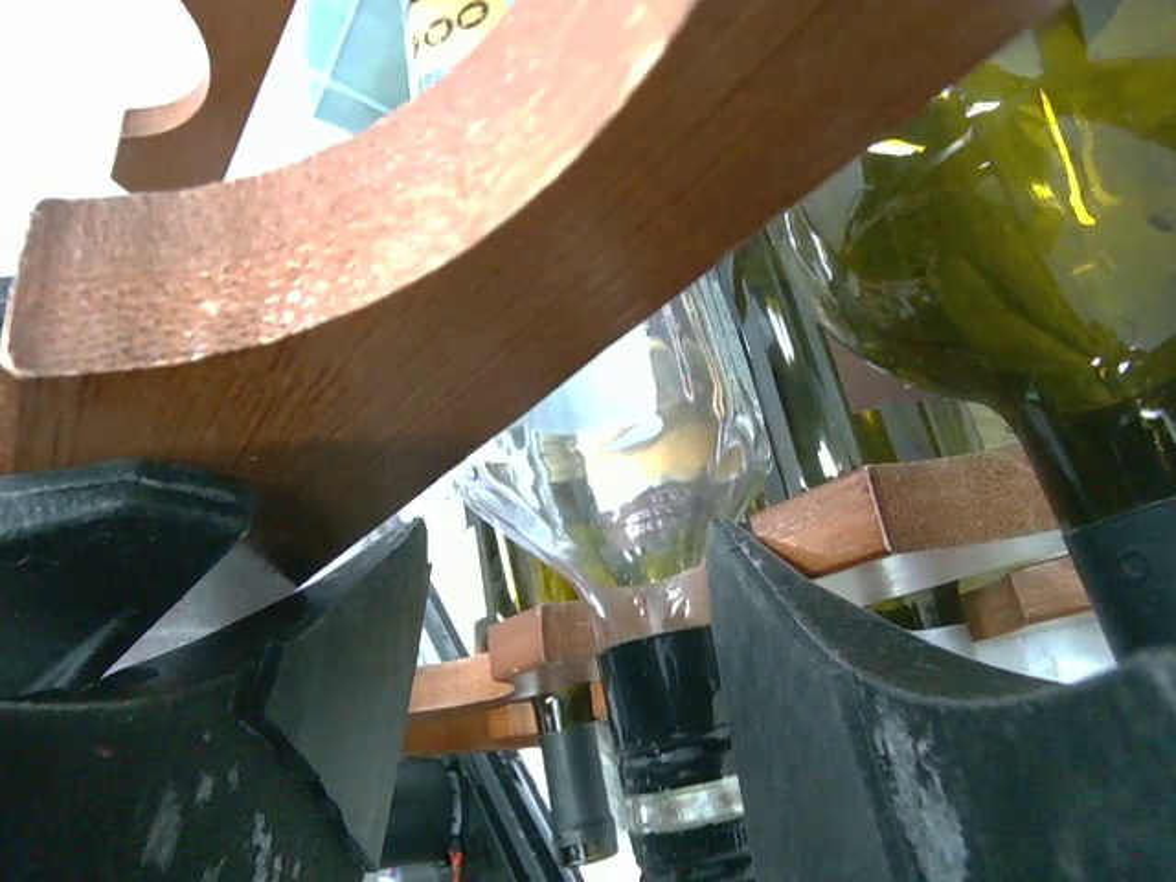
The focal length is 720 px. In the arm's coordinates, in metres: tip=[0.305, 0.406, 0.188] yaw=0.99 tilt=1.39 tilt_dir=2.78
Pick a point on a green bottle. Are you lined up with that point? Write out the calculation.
Green bottle: at (993, 239)
Spot straight below the gripper: (580, 543)
Error right in the picture ≈ 0.092 m
Error up in the picture ≈ 0.017 m
Picture right, in the arm's axes = (cos(yaw), sin(yaw)) = (cos(0.99), sin(0.99)) = (0.549, 0.836)
Picture up, in the arm's axes = (-sin(yaw), cos(yaw)) = (-0.836, 0.549)
Move = error right × picture right + error up × picture up = 0.092 × (0.549, 0.836) + 0.017 × (-0.836, 0.549) = (0.036, 0.086) m
Goal = tip + move = (0.305, 0.406) + (0.036, 0.086) = (0.341, 0.492) m
Length of the move = √(0.036² + 0.086²) = 0.093 m
Lined up (within 0.02 m)? 0.093 ≥ 0.02, so no
